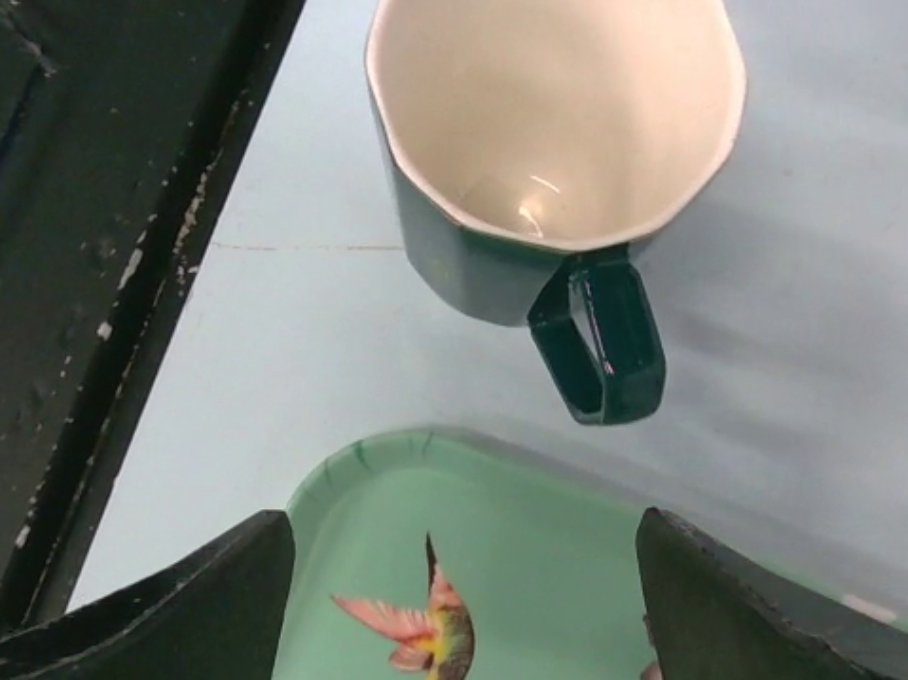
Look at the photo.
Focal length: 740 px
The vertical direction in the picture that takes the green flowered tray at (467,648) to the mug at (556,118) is up.
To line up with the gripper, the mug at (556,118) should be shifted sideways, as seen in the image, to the left.
